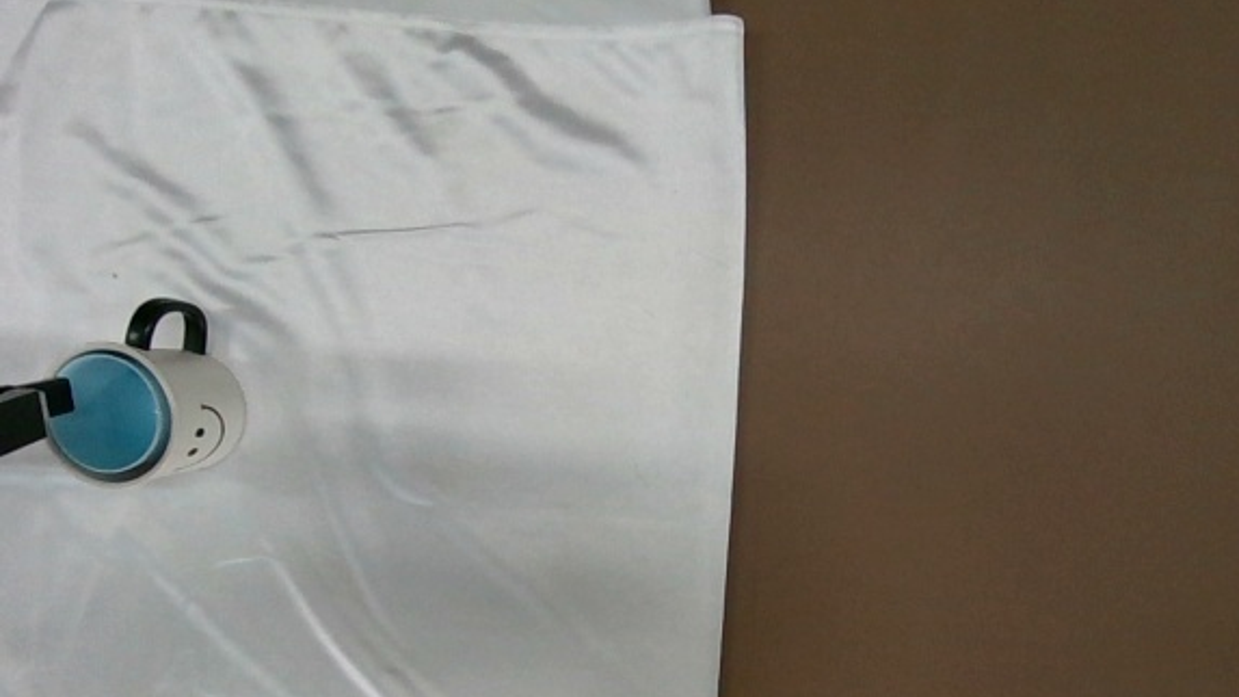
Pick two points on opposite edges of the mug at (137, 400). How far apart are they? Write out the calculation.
Actual span ≈ 9.0 cm
Opposite edges: (109, 344), (174, 473)
Span in pixels = √((174 − 109)² + (473 − 344)²) = 144 px
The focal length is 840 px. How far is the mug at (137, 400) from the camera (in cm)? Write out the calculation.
Distance from the camera = focal length × actual span ÷ span in pixels = 840 × 9.0 ÷ 144 = 52.5 cm
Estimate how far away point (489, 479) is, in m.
0.614
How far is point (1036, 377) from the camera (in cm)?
57.8
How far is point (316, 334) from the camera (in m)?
0.606
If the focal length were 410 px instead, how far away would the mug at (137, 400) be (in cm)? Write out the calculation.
Distance from the camera = focal length × actual span ÷ span in pixels = 410 × 9.0 ÷ 144 = 25.6 cm
